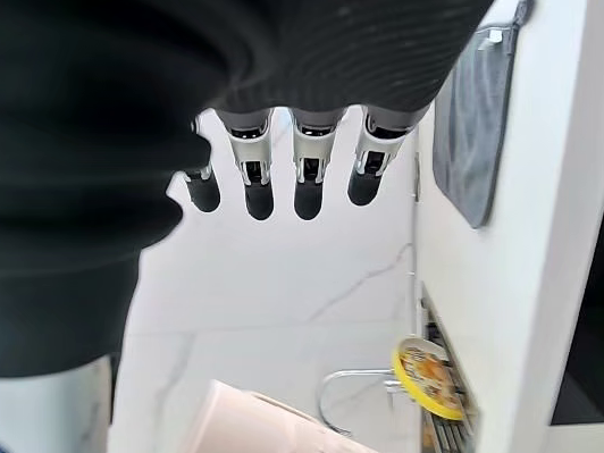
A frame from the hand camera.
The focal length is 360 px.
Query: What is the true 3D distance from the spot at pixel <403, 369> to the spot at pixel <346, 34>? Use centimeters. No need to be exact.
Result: Somewhere around 71cm.
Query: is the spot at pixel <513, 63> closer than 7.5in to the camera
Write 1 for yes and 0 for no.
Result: 0
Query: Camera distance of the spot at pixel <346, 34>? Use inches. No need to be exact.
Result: Its depth is about 3in.
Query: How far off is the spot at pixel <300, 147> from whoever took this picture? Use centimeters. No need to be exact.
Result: About 15cm from the camera.
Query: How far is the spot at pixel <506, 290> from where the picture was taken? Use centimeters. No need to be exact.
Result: I'd say 41cm.
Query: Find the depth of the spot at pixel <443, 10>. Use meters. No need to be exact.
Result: Depth: 0.07m.
